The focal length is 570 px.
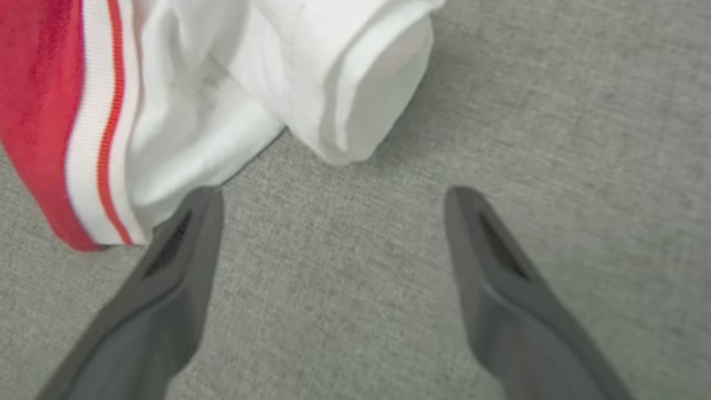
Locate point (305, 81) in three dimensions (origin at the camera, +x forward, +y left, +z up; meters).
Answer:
(0.120, 0.011, 0.026)

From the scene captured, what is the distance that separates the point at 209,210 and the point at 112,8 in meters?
0.079

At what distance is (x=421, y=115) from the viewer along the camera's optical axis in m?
0.157

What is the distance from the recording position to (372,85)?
118 millimetres

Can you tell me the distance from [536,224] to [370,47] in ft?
0.219

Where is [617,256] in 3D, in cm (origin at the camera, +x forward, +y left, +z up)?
(14.3, -6.5, -1.4)

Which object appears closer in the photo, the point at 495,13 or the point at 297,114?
the point at 297,114

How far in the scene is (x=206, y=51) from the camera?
15.2 centimetres

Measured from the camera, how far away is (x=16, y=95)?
15.3 cm

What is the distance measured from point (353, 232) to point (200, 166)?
1.89 inches

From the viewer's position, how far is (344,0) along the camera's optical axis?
11.2 cm

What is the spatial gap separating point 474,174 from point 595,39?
50 mm

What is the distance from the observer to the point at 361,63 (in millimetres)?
113

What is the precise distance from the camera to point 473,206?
0.101m

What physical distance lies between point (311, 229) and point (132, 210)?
0.051 meters

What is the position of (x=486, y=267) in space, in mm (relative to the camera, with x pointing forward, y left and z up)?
(87, -20, -10)

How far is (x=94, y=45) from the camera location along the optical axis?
14.6cm

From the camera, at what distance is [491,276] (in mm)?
85

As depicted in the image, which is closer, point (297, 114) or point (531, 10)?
point (297, 114)

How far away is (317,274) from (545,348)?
3.49 inches

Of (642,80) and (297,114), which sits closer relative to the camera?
(297,114)
